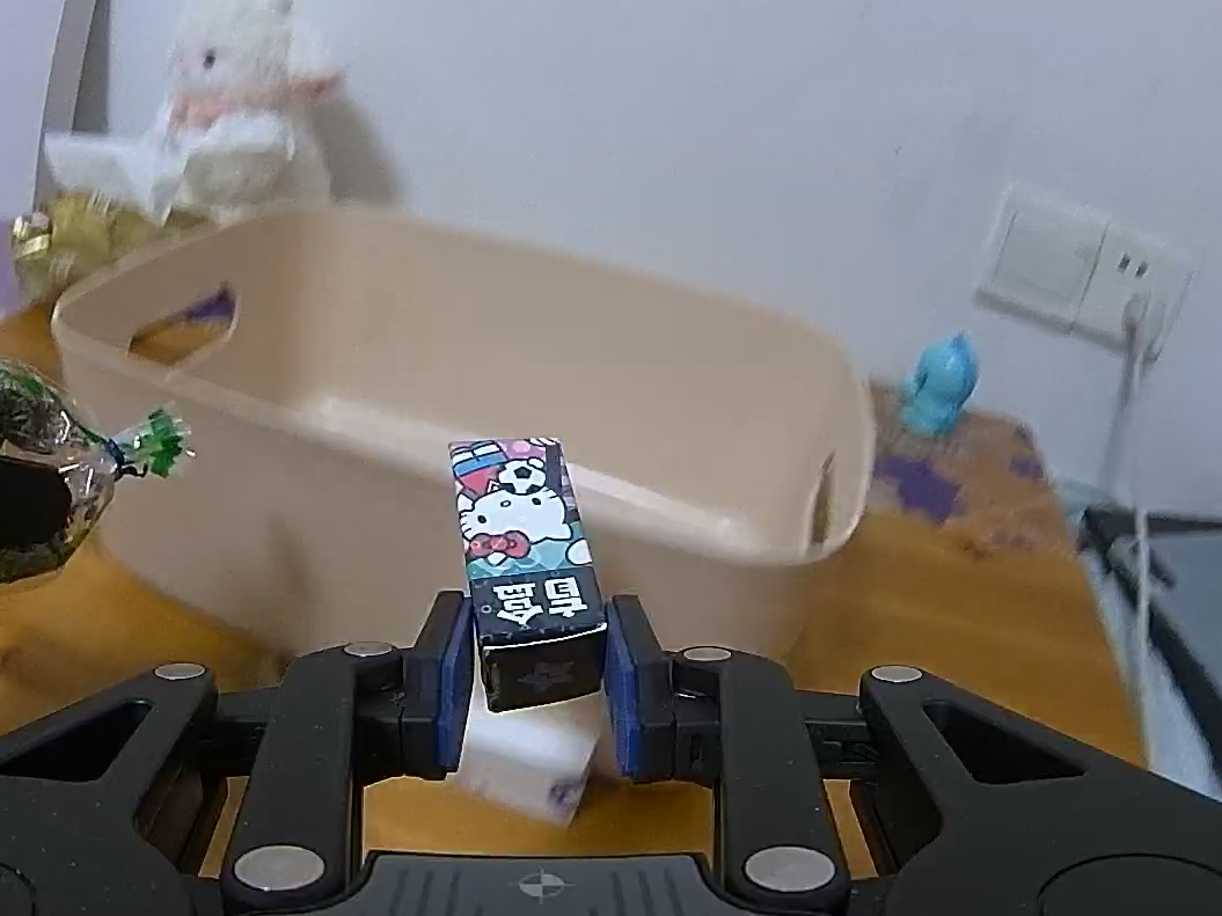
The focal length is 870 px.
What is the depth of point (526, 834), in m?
0.265
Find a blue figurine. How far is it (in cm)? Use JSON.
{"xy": [941, 385], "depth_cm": 54.9}
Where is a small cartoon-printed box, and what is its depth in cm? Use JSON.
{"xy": [535, 594], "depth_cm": 13.7}
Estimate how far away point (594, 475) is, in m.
0.445
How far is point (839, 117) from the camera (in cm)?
56.9
